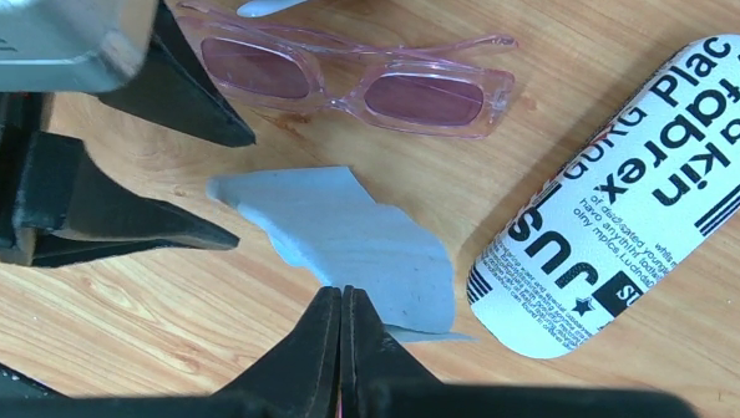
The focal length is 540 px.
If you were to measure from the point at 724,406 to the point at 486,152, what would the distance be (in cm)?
18.1

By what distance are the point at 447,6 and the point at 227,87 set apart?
108mm

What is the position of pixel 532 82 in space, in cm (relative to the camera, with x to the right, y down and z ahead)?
(7.4, -5.7, 25.1)

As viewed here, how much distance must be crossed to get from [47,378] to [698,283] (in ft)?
1.16

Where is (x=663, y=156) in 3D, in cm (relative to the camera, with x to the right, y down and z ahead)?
(11.6, -2.1, 21.9)

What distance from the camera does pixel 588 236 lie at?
226mm

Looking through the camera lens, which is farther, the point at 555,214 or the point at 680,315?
the point at 680,315

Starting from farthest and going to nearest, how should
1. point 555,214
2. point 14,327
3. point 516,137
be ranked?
point 14,327 → point 516,137 → point 555,214

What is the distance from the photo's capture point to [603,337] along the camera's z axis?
0.27m

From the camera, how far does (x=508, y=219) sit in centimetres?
26.4

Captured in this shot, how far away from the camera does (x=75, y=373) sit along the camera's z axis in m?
0.29

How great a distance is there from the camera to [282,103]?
0.25m

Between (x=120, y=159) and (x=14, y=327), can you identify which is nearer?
(x=120, y=159)

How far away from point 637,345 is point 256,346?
0.648 feet

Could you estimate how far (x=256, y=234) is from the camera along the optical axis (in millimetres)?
273

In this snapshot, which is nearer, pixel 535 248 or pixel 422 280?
pixel 422 280

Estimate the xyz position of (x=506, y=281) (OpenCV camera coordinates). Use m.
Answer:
(0.059, 0.032, 0.237)

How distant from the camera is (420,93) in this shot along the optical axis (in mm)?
230

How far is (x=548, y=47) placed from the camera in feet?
0.81

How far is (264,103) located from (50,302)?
0.551 feet

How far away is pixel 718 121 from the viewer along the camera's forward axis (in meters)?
0.21

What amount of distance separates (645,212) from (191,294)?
8.68 inches

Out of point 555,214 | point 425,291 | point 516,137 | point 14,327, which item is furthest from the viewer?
point 14,327
